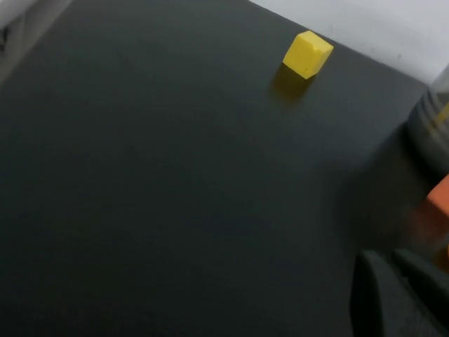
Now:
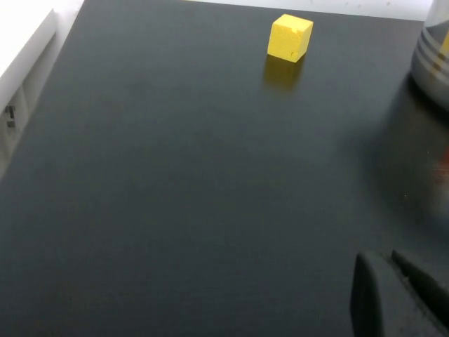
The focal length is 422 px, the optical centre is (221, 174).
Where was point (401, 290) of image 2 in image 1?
on the gripper
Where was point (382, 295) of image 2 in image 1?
on the gripper
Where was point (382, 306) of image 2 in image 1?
on the gripper
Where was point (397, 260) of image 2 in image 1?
on the gripper
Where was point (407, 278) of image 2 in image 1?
on the gripper
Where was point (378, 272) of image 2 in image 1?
on the gripper
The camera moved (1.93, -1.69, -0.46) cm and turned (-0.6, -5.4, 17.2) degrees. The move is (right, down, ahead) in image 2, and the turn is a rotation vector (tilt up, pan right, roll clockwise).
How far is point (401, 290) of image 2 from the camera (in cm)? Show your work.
In image 1: it moves with the camera, so can't triangulate
Depth by eye ≈ 8.8 cm
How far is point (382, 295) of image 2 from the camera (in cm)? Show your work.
In image 1: it moves with the camera, so can't triangulate
Depth by eye ≈ 8.7 cm
